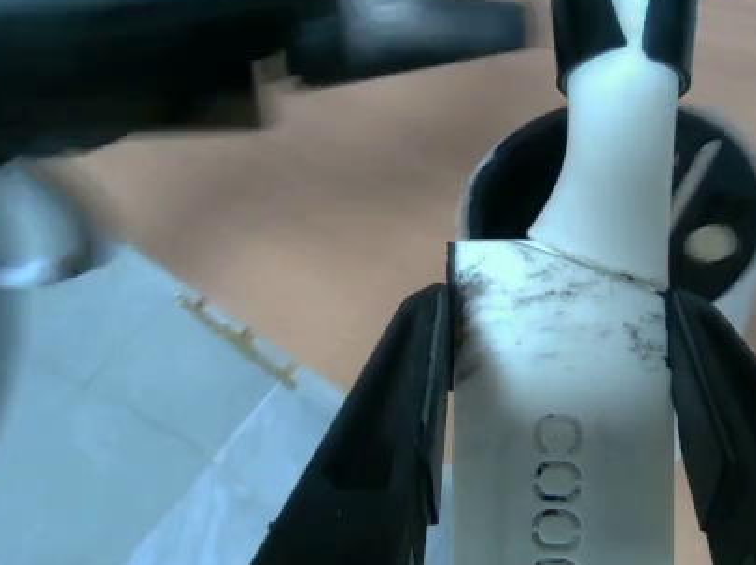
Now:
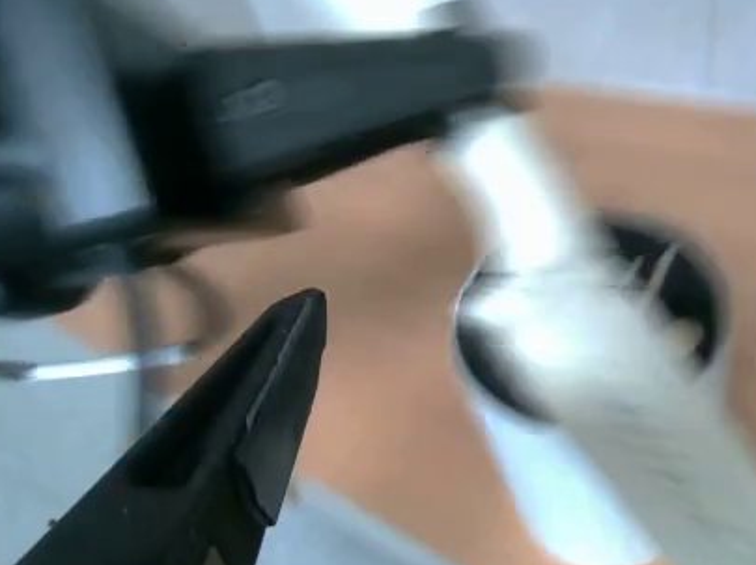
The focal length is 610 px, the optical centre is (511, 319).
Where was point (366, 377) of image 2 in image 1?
[369, 262]
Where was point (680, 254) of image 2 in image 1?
[729, 149]
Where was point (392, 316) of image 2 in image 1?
[401, 200]
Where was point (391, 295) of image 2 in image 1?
[400, 178]
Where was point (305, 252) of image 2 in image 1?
[311, 124]
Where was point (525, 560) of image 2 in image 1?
hidden
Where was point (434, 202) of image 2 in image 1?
[453, 80]
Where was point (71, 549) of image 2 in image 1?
on the gripper
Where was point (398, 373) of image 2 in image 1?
[403, 261]
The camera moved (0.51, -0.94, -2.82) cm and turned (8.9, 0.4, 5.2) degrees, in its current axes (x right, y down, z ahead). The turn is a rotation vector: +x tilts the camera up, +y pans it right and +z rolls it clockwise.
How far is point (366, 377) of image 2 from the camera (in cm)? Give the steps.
Match in image 1: (369, 262)
Lens distortion: small
Corrected for the turn = (369, 262) rotated by (-8.9, -0.4, -5.2) degrees = (364, 370)
Parallax in y = 370 - 377 = -7 px, too small to triangulate
Depth by eye: about 58.1 cm
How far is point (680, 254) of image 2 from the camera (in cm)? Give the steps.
Match in image 1: (729, 149)
Lens distortion: small
Corrected for the turn = (729, 149) rotated by (-8.9, -0.4, -5.2) degrees = (706, 230)
Parallax in x = 706 - 680 = 26 px
Pixels from centre = 706 - 511 = 195 px
Depth = (focal length * move right - pixels from centre * move ahead) / parallax = (610 * 0.51 - 195 * (-2.82)) / 26 = (311.1 - (-549.9)) / 26 = 861 / 26 = 33.1 cm
